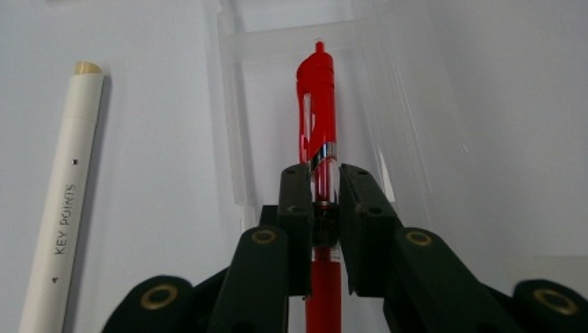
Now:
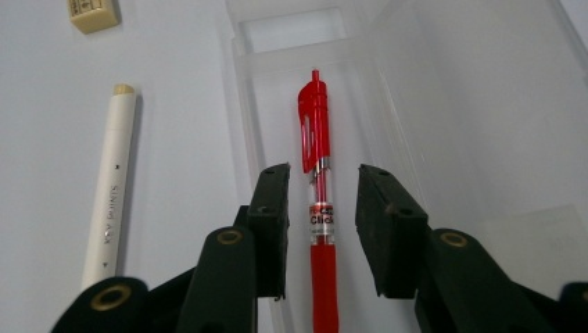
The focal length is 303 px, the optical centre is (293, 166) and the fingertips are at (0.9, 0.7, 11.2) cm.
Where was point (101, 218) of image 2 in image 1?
[53, 224]
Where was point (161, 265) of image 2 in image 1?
[125, 280]
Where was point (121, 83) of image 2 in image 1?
[85, 61]
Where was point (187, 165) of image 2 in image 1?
[161, 161]
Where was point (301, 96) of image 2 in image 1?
[301, 71]
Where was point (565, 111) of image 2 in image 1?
out of view
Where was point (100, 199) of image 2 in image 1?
[53, 201]
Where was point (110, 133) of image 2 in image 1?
[68, 122]
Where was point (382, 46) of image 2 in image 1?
[394, 31]
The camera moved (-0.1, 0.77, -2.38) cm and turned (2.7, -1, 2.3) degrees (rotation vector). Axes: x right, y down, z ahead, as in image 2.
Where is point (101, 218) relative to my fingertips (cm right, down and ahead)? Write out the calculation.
In image 1: (53, 224)
Lens distortion: small
With the camera's turn undone = (53, 224) rotated by (-2.7, 1, -2.3) degrees = (62, 248)
Disparity in x = 62 - 101 = -39 px
Pixels from centre = 62 - 293 = -231 px
Depth = (focal length × move right - pixels from centre × move ahead) / disparity = (303 × (-0.1) - (-231) × (-2.38)) / (-39) = (-30.3 - 549.78) / (-39) = -580.08 / (-39) = 14.9 cm
Right of the camera = (x - centre x) × depth / focal length = (101 - 293) × 14.9 / 303 = -9.4 cm
Down from the camera = (y - centre y) × depth / focal length = (218 - 166) × 14.9 / 303 = 2.6 cm
From the fingertips = (right, down, depth) - fingertips = (-9.4, 2.6, 14.9) - (0.9, 0.7, 11.2) = (-10.3, 1.9, 3.7) cm
Is that point where the fingertips would close? no
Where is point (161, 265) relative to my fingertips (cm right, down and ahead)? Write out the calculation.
In image 1: (125, 280)
Lens distortion: small
With the camera's turn undone = (125, 280) rotated by (-2.7, 1, -2.3) degrees = (134, 302)
Disparity in y = 302 - 265 = 37 px
Pixels from centre = 302 - 166 = 136 px
Depth = (focal length × move down - pixels from centre × move ahead) / disparity = (303 × 0.77 - 136 × (-2.38)) / 37 = (233.31 - (-323.68)) / 37 = 556.99 / 37 = 15.1 cm
Right of the camera = (x - centre x) × depth / focal length = (161 - 293) × 15.1 / 303 = -6.6 cm
Down from the camera = (y - centre y) × depth / focal length = (265 - 166) × 15.1 / 303 = 4.9 cm
From the fingertips = (right, down, depth) - fingertips = (-6.6, 4.9, 15.1) - (0.9, 0.7, 11.2) = (-7.5, 4.2, 3.9) cm
Is that point where the fingertips would close? no
